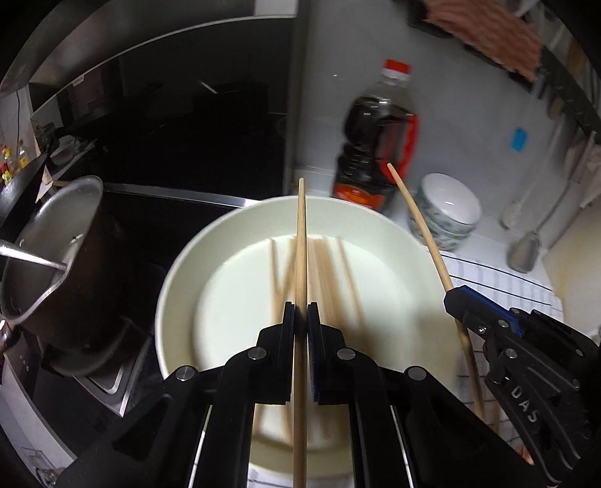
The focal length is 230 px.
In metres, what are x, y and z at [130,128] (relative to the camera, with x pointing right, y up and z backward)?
(-0.310, 0.224, -0.291)

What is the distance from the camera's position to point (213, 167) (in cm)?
33.9

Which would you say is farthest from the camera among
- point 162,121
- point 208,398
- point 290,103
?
point 162,121

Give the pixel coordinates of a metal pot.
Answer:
[56, 262]

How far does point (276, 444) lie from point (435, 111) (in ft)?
1.56

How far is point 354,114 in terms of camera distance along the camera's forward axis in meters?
0.24

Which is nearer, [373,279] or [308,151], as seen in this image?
[373,279]

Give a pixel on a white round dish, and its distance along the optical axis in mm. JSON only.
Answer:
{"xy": [375, 240], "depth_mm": 289}

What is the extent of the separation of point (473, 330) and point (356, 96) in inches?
13.42

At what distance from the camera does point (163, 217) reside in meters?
0.36

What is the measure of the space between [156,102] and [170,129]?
0.184 ft

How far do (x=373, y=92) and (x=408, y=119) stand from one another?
0.05 meters

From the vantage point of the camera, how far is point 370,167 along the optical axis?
0.908 ft

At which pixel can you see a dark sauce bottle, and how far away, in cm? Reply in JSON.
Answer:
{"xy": [375, 142], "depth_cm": 25.1}

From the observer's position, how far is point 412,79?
244 mm

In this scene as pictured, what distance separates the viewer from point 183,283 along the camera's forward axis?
0.692ft

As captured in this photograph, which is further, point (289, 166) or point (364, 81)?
point (289, 166)

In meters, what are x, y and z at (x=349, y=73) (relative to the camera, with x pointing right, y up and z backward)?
(0.073, 0.264, -0.262)

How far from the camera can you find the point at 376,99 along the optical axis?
0.22 m

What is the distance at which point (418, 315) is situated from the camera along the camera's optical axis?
25.1 cm
